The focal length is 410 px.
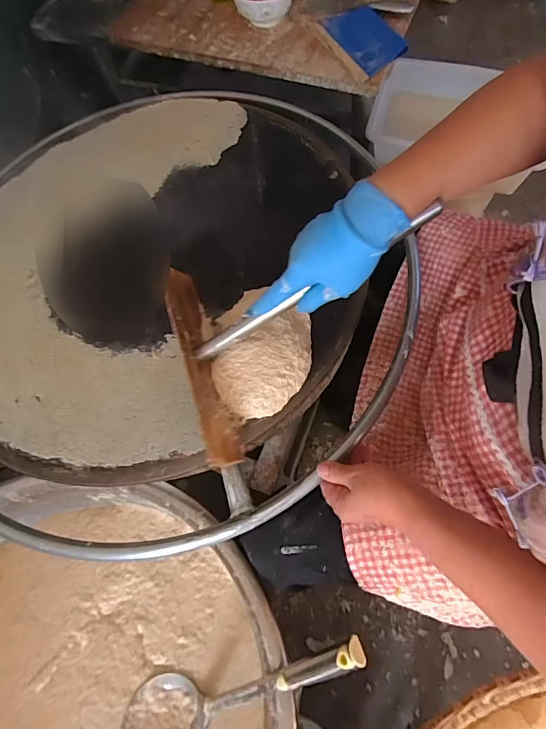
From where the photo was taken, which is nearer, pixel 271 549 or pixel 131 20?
pixel 271 549

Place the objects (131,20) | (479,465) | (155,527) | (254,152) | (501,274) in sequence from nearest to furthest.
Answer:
(479,465), (501,274), (254,152), (155,527), (131,20)

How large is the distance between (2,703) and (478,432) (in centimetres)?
71.8

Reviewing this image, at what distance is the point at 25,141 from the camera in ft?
3.378

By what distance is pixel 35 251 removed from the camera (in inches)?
22.88

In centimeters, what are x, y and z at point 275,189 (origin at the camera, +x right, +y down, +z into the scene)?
(0.7, -25.8, 56.9)

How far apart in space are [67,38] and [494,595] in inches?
49.72

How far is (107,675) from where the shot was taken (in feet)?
2.181

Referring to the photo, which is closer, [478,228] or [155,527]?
[478,228]

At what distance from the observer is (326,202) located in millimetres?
556

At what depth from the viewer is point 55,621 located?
0.689 meters

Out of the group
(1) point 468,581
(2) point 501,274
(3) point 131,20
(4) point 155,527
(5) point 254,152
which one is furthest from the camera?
(3) point 131,20

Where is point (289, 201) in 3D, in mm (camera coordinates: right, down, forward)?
(27, -237, 565)

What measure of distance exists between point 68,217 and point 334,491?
0.513 m

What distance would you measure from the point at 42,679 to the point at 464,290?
0.777 m

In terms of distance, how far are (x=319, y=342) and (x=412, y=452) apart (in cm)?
19.7

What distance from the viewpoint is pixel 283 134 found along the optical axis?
60.1cm

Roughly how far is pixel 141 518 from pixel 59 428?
27.8cm

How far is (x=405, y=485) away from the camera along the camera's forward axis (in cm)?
41.0

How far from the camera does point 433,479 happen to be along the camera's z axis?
1.601 ft

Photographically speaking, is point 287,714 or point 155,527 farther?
point 155,527

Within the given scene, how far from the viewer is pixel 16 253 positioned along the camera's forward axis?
586 mm

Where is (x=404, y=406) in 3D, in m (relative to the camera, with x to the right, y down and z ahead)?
(0.194, 0.056, 0.592)
